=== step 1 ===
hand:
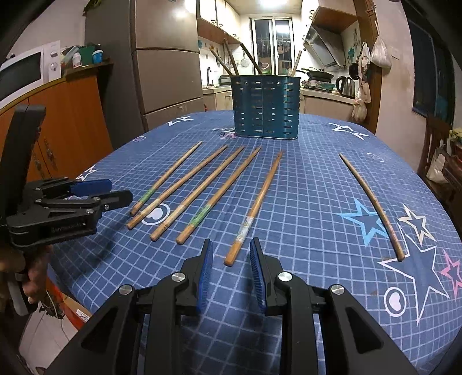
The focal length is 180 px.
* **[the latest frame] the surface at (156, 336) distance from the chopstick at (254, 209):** 148 mm.
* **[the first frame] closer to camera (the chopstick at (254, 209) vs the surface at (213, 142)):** The chopstick at (254, 209).
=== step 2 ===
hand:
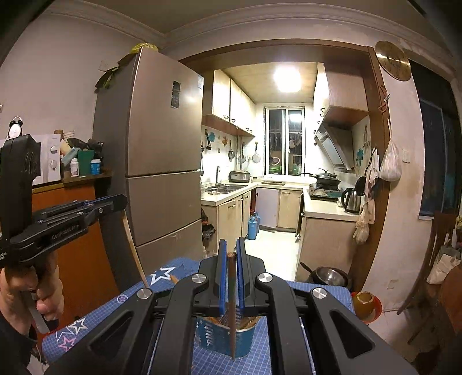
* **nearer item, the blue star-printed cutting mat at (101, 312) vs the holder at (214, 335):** The holder.
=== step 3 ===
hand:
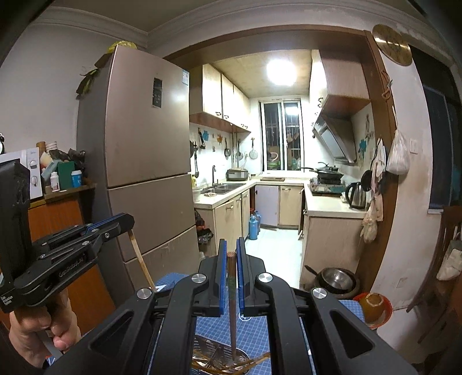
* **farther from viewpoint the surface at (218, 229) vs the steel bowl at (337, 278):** The surface at (218, 229).
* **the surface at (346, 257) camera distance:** 1176 mm.
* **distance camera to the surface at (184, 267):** 1057 mm.
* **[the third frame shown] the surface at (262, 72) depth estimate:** 1876 mm.
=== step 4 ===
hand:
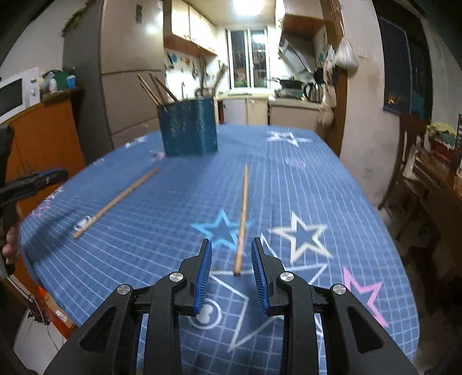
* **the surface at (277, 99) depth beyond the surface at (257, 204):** 1102 mm.
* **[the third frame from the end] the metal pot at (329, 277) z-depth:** 1210 mm.
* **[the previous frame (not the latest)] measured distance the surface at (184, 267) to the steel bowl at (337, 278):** 1149 mm.
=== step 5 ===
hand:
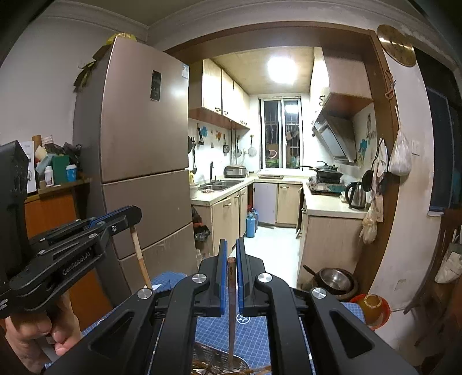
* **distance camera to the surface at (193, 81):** 1495 mm.
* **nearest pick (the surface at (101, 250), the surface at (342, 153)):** The surface at (101, 250).
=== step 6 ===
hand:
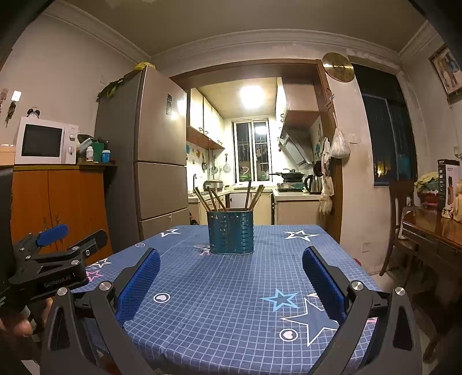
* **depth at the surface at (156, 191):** 1075 mm.
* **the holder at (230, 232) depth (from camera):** 541 mm.
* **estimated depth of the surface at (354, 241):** 1285 mm.
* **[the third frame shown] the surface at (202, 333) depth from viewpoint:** 388 mm.
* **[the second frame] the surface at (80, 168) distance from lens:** 646 mm.
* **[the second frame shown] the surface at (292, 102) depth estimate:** 2809 mm.
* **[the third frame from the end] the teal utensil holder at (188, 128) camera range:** 376 mm.
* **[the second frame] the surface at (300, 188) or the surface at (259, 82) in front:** The surface at (259, 82).
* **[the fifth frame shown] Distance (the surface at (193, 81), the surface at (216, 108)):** 408 mm.
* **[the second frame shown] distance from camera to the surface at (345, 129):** 1617 mm.
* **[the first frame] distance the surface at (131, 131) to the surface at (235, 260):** 951 mm.
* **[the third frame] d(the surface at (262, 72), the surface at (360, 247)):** 2251 mm.
